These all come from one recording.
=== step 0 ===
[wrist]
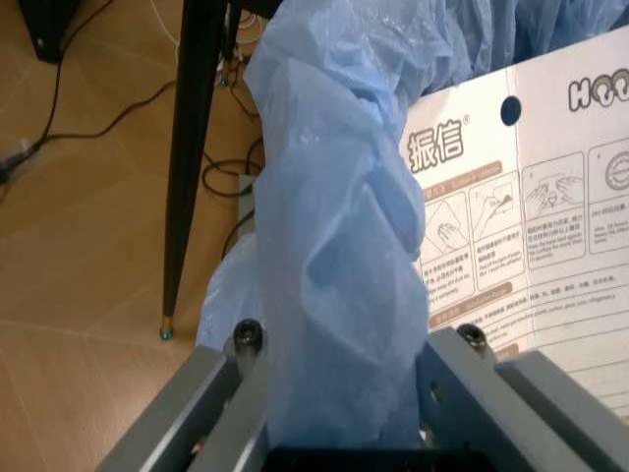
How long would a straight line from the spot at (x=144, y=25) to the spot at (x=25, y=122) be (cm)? 50.5
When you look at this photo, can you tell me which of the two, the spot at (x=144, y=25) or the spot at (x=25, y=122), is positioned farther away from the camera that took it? spot at (x=144, y=25)
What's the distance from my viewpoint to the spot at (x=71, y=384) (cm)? 73.6
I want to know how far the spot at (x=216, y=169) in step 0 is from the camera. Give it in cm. 108.2
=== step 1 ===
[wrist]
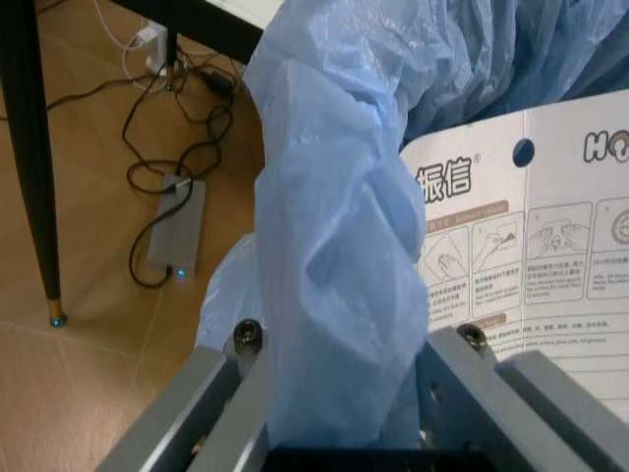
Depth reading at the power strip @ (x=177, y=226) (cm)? 101.2
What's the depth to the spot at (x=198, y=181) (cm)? 111.7
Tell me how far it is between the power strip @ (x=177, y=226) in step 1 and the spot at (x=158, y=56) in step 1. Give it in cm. 57.8
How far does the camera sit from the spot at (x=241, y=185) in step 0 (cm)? 107.7
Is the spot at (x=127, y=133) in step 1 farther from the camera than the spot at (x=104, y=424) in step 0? Yes.
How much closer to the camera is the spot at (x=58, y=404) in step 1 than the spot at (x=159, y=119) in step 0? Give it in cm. 34.7
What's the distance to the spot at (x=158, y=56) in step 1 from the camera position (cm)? 123.6
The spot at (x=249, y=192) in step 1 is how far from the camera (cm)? 117.8
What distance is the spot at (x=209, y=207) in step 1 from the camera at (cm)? 109.8
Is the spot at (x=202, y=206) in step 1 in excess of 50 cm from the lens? Yes.
